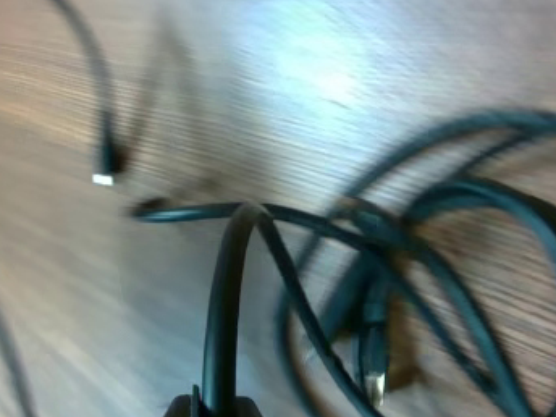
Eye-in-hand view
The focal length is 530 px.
**How far apart are pixel (x=264, y=16) and pixel (x=377, y=101) in real space, point to point in inches?**
2.9 inches.

**How much farther into the scene does pixel (x=80, y=254) lie than pixel (x=252, y=75) in inches?**
3.4 inches.

**How far off is pixel (x=458, y=157) from whoever took this picture in inches?**
7.8 inches.

**is the camera less than 3.6 inches away from pixel (x=382, y=143)**
No.

**Depth to pixel (x=311, y=314), please. [inches]**
8.9 inches.

**Need depth of pixel (x=264, y=16) from the camera. [inches]**
9.8 inches.

**Checking: how far is pixel (x=377, y=101) from my camera right now in inches?**
8.6 inches.

